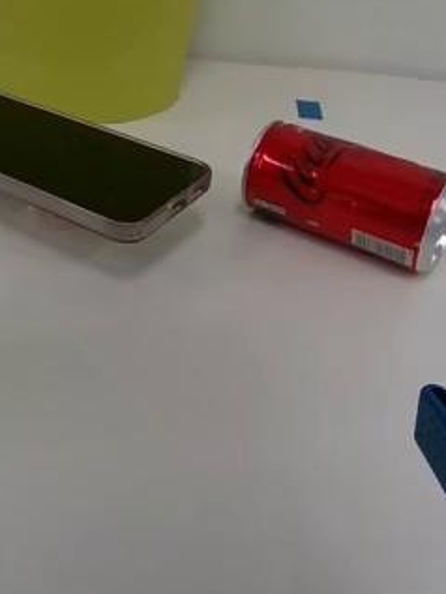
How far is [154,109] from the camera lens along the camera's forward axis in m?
0.529

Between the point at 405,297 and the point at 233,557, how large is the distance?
0.178 m

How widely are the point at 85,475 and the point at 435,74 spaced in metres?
0.538

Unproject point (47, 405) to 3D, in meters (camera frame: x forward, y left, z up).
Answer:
(0.284, 0.068, -0.041)

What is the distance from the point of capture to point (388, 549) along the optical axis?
0.841 feet

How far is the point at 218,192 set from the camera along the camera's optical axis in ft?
1.448

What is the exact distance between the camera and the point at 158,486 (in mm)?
262

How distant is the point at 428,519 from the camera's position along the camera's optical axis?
0.881 feet

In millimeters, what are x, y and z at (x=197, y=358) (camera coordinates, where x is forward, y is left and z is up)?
(318, 11, -25)

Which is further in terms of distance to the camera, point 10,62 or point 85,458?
point 10,62

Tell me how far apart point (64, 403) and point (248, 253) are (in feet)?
0.471

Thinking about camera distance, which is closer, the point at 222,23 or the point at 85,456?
the point at 85,456

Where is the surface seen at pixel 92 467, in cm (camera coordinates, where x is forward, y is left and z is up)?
(26.4, 4.6, -5.9)

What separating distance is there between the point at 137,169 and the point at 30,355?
115 mm

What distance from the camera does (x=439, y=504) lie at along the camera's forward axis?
0.274 meters

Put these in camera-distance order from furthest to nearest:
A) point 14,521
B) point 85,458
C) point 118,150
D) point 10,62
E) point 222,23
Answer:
1. point 222,23
2. point 10,62
3. point 118,150
4. point 85,458
5. point 14,521

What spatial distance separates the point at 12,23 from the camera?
45.9 cm

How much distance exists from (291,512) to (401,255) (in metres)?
0.160

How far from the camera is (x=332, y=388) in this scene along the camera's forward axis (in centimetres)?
31.4

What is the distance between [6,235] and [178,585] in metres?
0.209

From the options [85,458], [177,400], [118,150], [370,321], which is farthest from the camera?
[118,150]

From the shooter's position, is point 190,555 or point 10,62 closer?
point 190,555

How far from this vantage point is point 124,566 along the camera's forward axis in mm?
236
